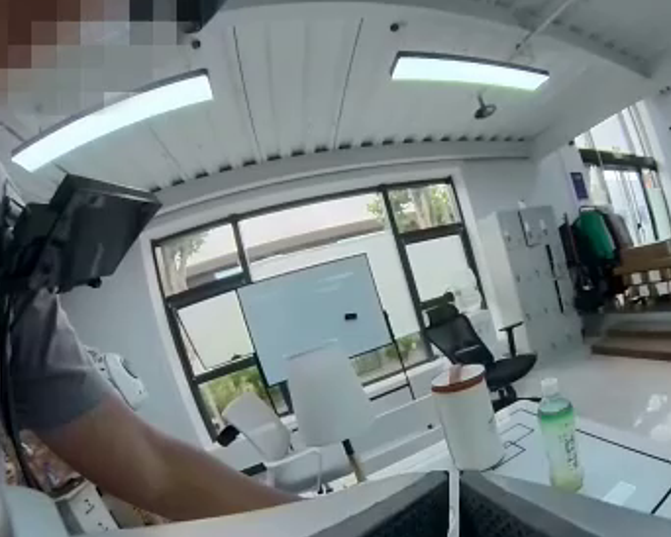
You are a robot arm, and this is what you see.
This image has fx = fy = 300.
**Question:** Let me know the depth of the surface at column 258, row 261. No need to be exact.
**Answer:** 336 cm

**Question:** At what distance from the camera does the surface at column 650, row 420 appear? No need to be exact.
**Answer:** 103 cm

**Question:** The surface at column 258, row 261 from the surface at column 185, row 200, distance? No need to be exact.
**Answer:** 94 cm

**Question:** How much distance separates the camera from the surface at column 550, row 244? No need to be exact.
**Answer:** 285 cm

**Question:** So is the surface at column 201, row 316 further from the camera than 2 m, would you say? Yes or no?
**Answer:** yes

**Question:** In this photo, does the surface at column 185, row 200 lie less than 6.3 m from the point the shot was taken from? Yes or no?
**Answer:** yes

